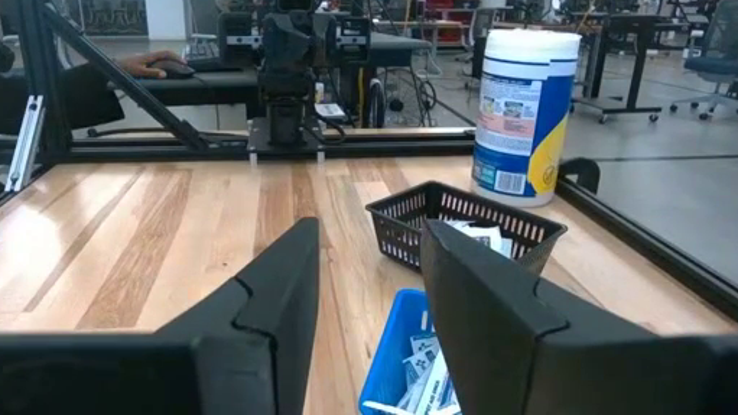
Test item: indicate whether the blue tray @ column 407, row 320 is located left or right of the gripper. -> right
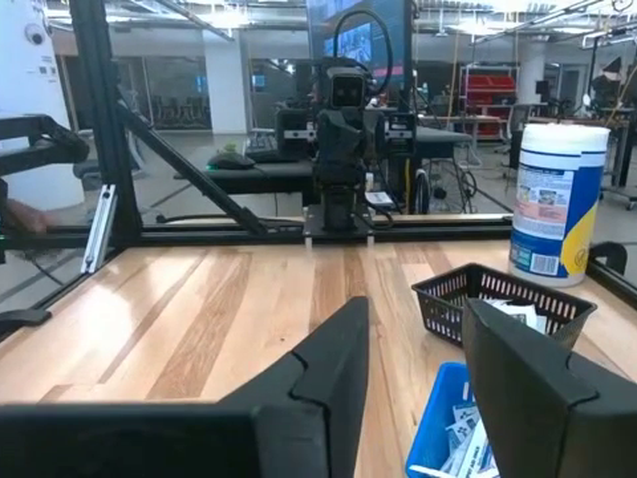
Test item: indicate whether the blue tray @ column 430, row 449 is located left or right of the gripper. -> right
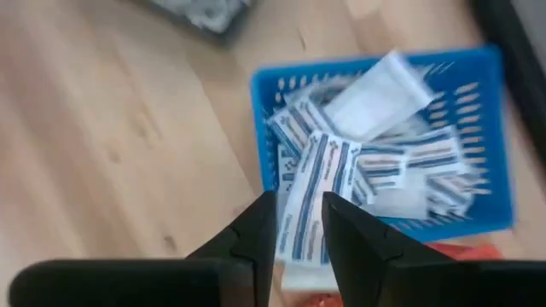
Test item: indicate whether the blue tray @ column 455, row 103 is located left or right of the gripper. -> right
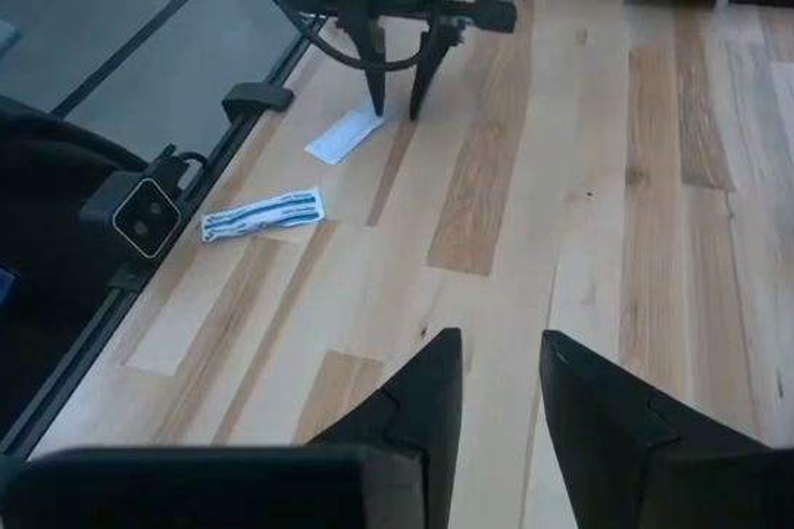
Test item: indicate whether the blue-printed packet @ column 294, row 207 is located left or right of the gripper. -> left
